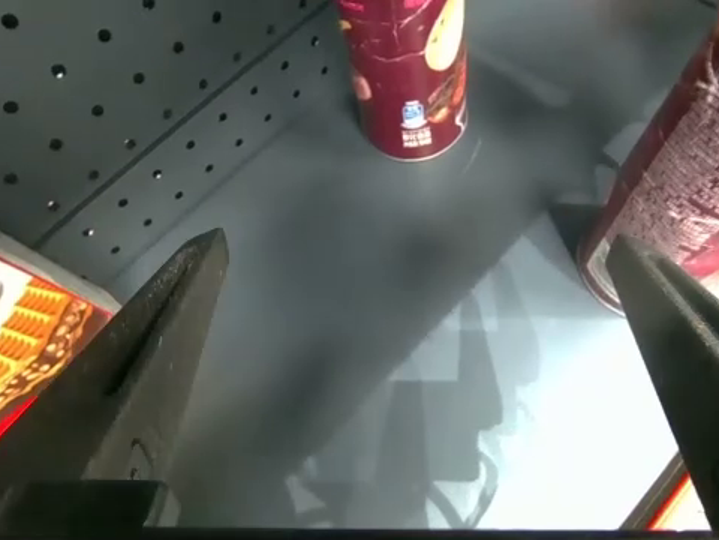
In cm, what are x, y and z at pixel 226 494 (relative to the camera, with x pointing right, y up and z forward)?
(-6.5, -11.0, 24.2)

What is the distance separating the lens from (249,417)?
0.838ft

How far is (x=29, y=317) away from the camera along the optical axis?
8.40 inches

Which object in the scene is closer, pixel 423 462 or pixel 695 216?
pixel 695 216

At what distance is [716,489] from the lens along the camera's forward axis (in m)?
0.08

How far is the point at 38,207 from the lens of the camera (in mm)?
242

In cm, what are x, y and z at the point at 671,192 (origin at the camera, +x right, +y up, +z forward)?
(10.9, 2.7, 16.6)

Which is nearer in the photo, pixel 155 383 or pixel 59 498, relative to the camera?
pixel 59 498

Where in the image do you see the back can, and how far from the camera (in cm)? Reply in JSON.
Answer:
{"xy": [406, 75], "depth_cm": 23.5}

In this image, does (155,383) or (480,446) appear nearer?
(155,383)

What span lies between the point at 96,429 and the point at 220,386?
19.9cm

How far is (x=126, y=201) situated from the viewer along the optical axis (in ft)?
0.91

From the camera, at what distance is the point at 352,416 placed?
24.6cm

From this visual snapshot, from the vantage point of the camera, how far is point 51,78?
8.33 inches

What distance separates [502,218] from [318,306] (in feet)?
0.38

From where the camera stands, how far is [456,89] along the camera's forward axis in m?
0.26

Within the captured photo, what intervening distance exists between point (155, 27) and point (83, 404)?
20.7 centimetres

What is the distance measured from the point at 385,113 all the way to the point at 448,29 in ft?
0.18
